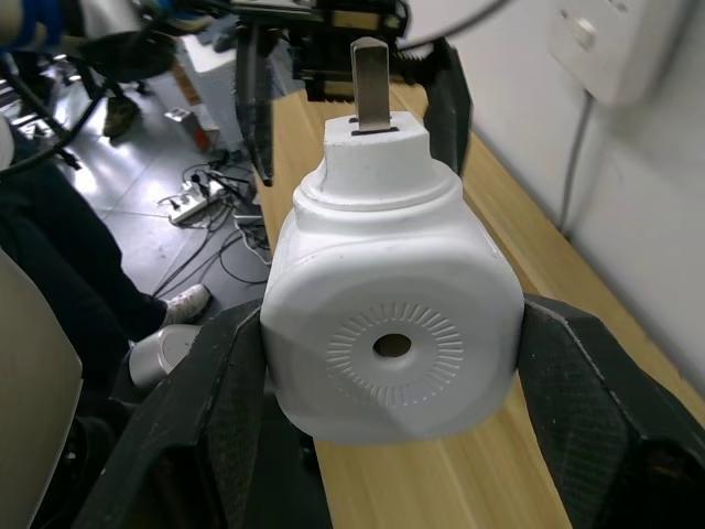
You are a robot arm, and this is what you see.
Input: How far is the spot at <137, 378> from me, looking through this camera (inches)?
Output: The camera is 16.7 in from the spot at <137, 378>.
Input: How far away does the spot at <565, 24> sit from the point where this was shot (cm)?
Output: 28.5 cm from the camera.
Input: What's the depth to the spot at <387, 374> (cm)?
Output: 9.5 cm or so.
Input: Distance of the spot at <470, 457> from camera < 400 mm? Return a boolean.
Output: true
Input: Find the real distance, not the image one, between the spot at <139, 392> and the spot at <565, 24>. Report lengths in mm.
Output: Just about 479 mm.
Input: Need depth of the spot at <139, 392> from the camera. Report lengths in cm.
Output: 42.4 cm, roughly.
